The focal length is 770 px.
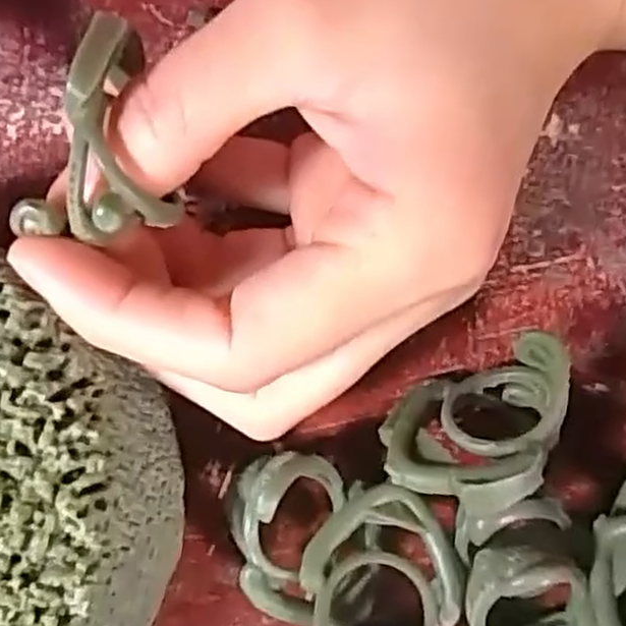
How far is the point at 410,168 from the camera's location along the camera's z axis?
0.12 metres

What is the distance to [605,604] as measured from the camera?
0.14m

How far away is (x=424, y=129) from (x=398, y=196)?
0.01m

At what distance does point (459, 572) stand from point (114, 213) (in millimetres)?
94

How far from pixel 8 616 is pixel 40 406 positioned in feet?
0.11

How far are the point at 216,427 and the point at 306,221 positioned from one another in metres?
0.05

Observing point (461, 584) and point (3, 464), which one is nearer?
point (3, 464)

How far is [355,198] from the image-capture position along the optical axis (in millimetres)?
125

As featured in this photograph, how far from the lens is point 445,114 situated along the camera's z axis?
0.402 ft

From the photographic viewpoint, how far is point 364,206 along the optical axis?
0.403 feet

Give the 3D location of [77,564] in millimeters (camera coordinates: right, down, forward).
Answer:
(-38, 41, 126)

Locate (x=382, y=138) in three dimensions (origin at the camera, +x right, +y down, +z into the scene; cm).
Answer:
(1.1, -2.8, 12.4)

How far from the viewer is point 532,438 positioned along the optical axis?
0.14 meters

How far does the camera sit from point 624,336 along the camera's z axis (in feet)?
0.56

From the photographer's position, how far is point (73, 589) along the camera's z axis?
0.12m

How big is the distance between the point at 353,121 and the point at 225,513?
3.47 inches

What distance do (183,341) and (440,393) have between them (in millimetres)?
62

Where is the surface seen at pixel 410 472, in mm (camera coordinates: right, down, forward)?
(19, 30, 146)

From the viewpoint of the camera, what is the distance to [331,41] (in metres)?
0.12

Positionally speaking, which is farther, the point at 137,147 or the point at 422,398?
the point at 422,398

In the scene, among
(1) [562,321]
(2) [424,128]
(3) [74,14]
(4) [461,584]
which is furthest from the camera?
(3) [74,14]

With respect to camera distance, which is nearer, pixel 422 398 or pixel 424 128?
pixel 424 128

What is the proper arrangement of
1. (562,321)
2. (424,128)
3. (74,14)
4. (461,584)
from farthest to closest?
1. (74,14)
2. (562,321)
3. (461,584)
4. (424,128)
